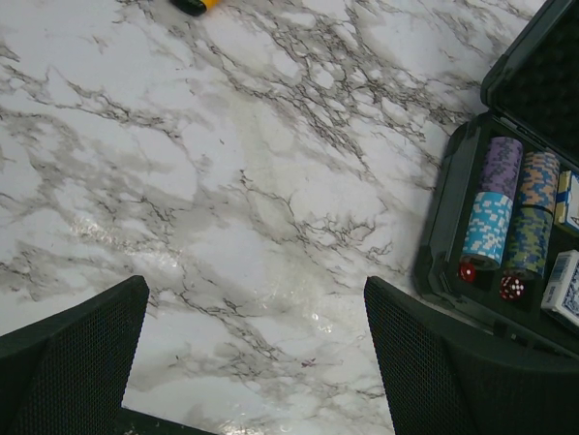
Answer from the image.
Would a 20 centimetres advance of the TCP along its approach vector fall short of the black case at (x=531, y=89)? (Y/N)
Y
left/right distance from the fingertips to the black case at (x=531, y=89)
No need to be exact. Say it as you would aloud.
right twenty-nine centimetres
